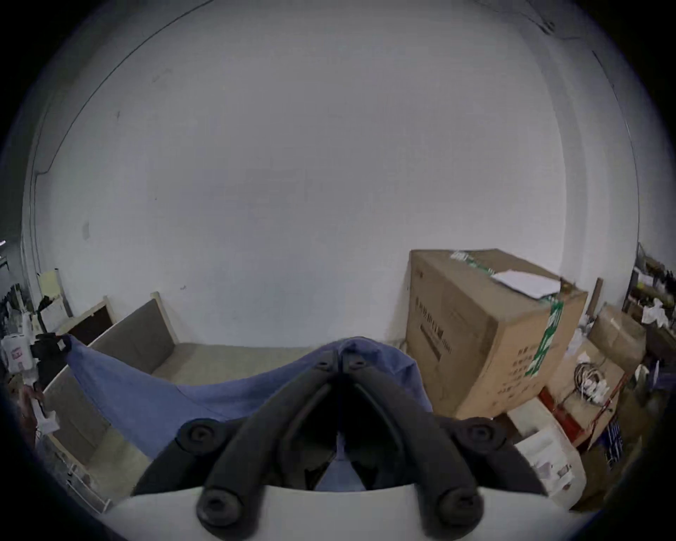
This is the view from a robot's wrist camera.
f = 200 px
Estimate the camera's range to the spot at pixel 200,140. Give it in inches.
27.6

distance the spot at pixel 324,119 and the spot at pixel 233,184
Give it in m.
0.501

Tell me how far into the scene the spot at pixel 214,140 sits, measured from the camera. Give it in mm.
709

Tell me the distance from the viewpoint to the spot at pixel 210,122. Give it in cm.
67.2

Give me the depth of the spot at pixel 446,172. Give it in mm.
774

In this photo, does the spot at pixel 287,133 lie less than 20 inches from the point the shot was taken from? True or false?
False

